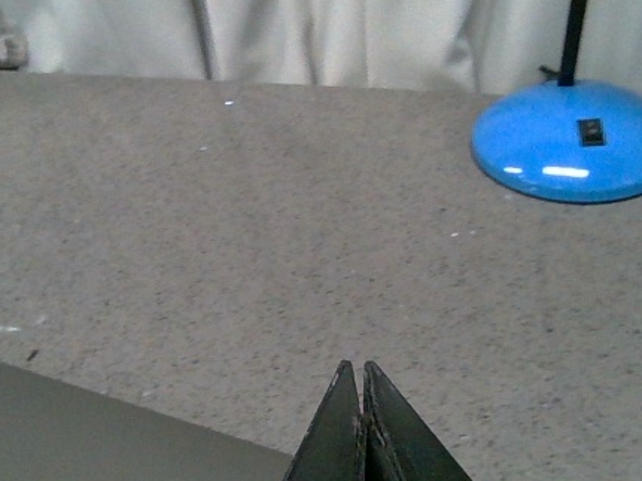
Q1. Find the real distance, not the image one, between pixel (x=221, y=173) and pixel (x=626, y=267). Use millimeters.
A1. 295 millimeters

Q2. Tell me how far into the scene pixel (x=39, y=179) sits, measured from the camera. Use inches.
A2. 20.0 inches

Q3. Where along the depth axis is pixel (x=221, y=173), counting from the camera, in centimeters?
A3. 47.6 centimeters

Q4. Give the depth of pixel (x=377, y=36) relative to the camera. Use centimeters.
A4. 50.7 centimeters

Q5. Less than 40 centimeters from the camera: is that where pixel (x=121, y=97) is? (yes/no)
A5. no

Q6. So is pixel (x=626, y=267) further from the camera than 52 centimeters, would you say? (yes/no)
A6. no

